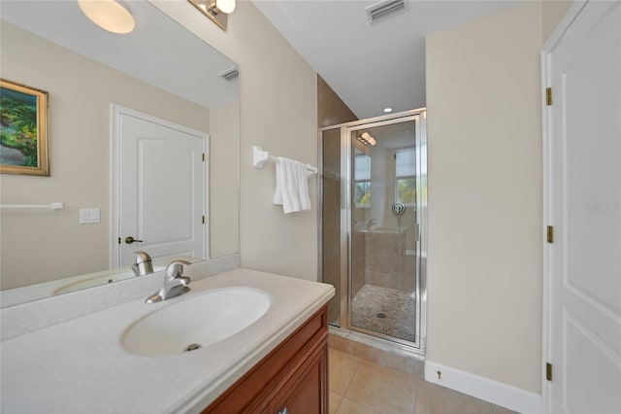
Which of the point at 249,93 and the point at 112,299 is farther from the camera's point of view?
the point at 249,93

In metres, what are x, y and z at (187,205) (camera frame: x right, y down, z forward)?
(-0.58, -0.01, 1.08)

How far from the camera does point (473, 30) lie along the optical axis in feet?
4.86

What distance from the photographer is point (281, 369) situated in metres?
0.69

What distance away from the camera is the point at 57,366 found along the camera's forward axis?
0.47 meters

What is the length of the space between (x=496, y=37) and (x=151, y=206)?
2.14m

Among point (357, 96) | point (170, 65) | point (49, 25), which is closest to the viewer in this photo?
point (49, 25)

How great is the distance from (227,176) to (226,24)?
0.81m

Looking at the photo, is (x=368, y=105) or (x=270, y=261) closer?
(x=270, y=261)

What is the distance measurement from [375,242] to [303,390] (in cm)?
159

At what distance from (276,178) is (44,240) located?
1092mm

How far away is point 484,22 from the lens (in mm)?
1448

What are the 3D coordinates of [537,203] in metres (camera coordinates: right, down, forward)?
(1.29, -0.02, 1.31)

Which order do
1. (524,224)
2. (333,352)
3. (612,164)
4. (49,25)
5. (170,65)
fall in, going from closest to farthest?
(49,25) → (612,164) → (170,65) → (524,224) → (333,352)

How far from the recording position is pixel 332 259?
7.11ft

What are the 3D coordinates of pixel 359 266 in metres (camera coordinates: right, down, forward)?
(0.49, 0.60, 2.30)

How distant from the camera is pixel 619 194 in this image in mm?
758

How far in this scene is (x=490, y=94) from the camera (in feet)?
4.67

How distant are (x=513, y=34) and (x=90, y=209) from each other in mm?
2288

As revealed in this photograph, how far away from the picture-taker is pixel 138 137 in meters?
0.88

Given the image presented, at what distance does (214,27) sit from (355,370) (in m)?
2.31

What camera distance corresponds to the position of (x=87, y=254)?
2.46ft

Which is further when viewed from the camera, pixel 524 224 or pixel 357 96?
pixel 357 96
